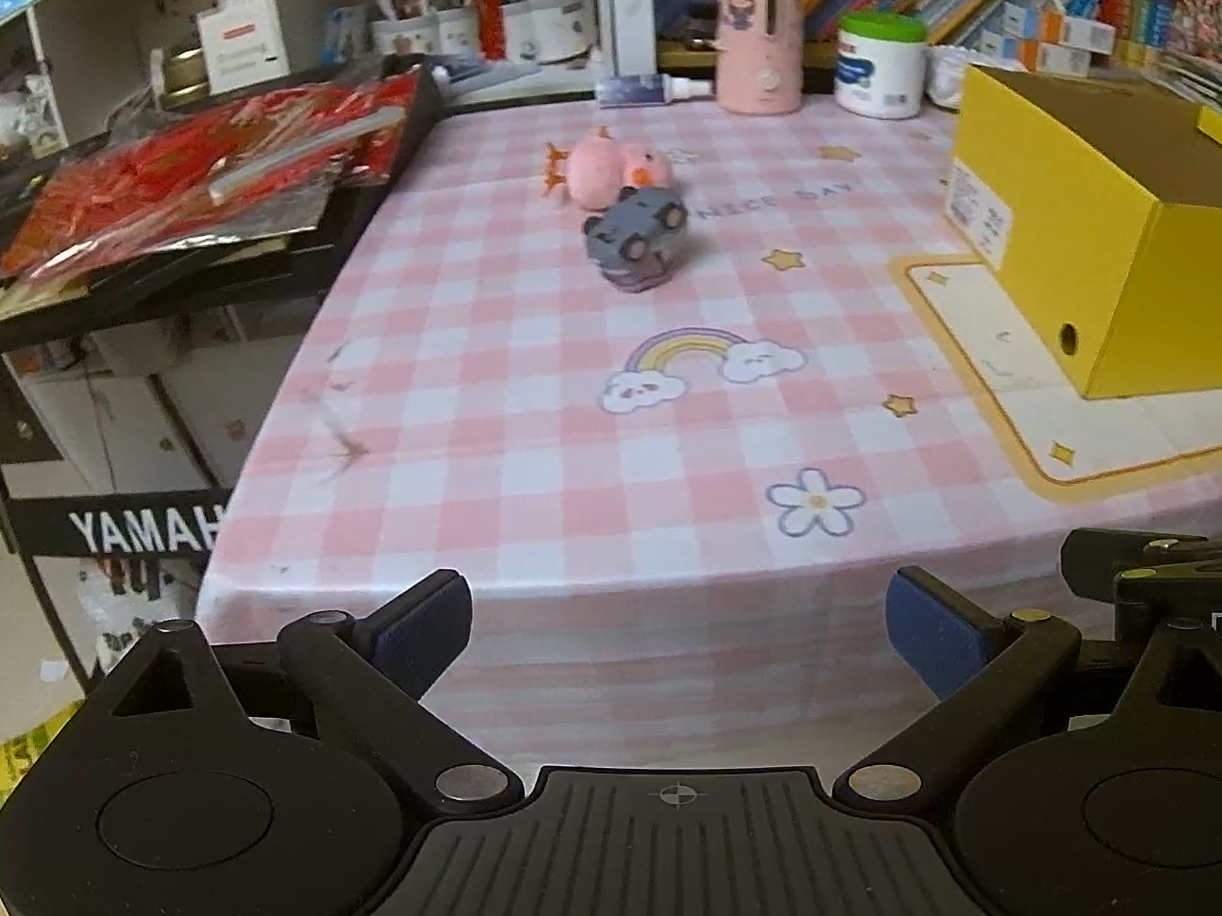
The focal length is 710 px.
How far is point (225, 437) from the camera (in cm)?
103.0
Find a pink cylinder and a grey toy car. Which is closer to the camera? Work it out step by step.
Pink cylinder: at (760, 34), depth: about 59.5 cm
Grey toy car: at (633, 242), depth: about 37.8 cm
Compare the depths: 37.8 < 59.5
Answer: grey toy car
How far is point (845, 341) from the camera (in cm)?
37.1
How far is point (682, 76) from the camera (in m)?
0.720
